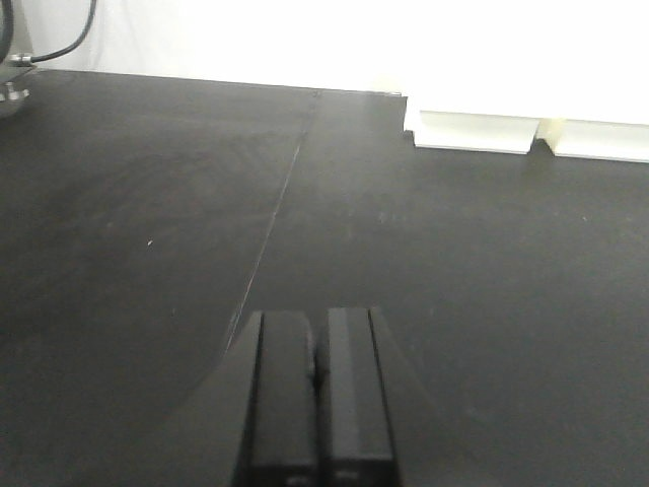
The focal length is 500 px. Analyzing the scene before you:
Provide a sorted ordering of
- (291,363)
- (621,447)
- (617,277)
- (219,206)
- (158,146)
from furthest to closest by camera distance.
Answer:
(158,146)
(219,206)
(617,277)
(621,447)
(291,363)

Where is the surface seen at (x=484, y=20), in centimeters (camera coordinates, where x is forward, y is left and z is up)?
(60.7, -20.8, 24.2)

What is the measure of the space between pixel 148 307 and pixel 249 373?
293mm

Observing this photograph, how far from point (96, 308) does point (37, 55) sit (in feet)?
2.009

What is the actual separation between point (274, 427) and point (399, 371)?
24 mm

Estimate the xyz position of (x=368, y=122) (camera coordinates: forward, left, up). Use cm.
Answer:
(66.8, -7.5, 13.3)

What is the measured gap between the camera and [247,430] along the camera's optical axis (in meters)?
0.072

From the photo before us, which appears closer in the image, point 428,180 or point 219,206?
point 219,206

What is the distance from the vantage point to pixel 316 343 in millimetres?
99

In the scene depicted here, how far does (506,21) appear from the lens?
571 millimetres

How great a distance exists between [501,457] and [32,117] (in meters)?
0.649

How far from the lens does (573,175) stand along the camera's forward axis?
55.2 centimetres

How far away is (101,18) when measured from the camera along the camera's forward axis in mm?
769

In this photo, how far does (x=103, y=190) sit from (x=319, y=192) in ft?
0.702

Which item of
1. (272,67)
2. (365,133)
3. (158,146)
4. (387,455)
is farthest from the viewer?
(272,67)

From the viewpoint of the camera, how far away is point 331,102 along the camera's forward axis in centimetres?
72.4

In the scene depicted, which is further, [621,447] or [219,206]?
[219,206]

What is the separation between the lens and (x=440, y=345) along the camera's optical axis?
0.335 m

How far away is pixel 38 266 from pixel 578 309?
411 mm

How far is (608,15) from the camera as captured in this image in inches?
23.98

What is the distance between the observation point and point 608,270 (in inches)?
16.21

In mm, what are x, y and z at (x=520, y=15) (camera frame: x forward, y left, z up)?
(587, -243, 240)

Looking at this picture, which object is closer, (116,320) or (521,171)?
(116,320)
